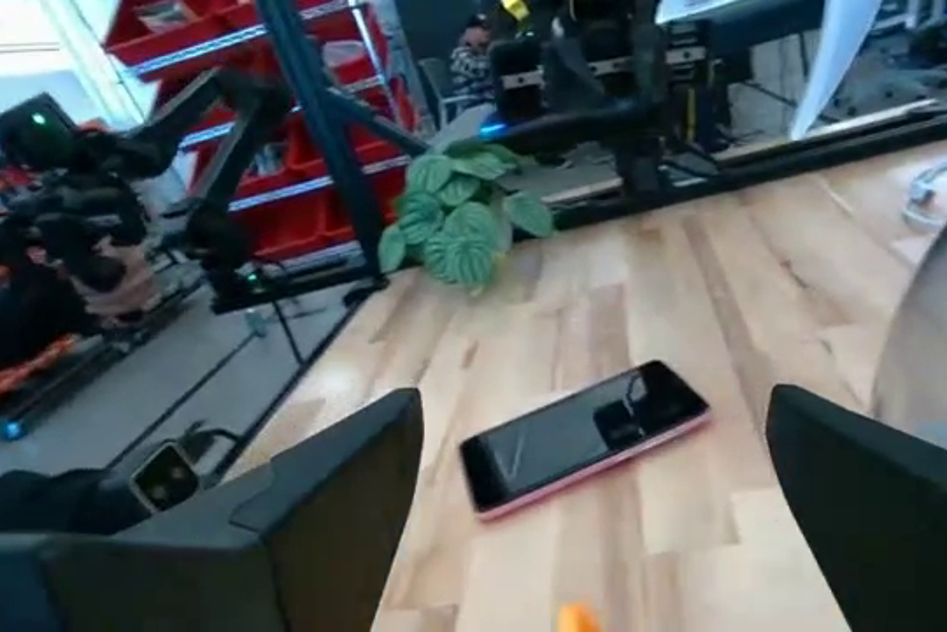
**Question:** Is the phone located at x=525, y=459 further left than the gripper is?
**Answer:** yep

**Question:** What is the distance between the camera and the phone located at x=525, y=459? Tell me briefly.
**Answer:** Approximately 357 mm.

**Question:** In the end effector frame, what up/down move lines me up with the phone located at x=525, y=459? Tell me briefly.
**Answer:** Target offset 153 mm down.

